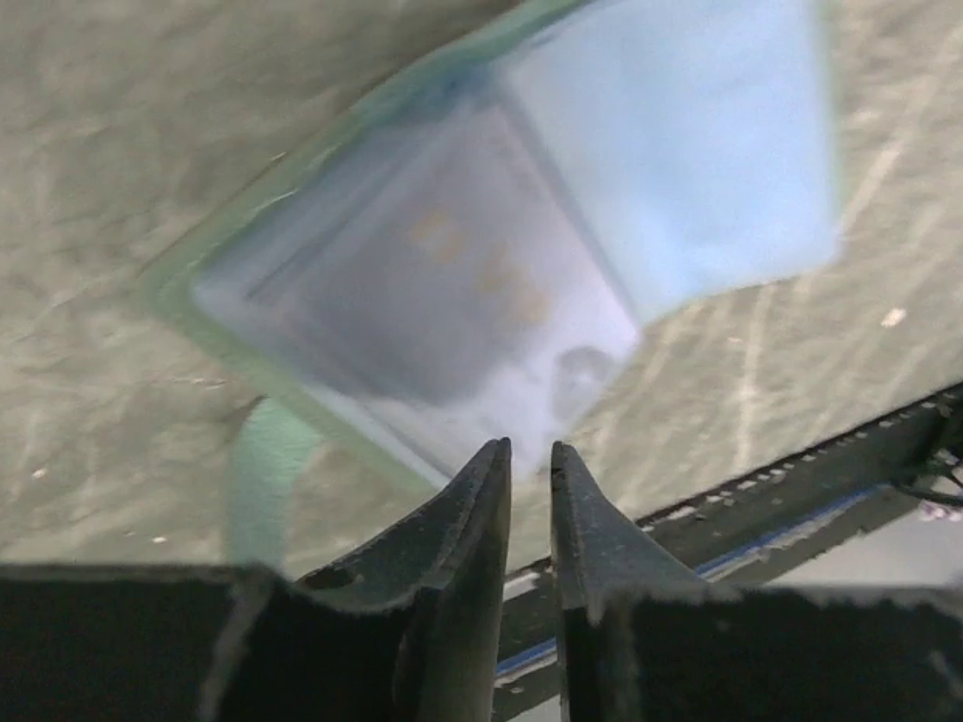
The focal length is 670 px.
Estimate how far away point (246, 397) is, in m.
0.161
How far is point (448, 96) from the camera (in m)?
0.133
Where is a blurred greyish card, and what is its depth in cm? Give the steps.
Position in the image: (445, 295)
Opposite edges: (329, 403), (566, 208)
Apparent span = sqrt((566 - 329)**2 + (403 - 208)**2) = 307 px
Physical span ~ 7.0 cm
Depth = focal length * physical span / apparent span = 670 * 7.0 / 307 = 15.3 cm
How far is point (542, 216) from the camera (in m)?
0.150
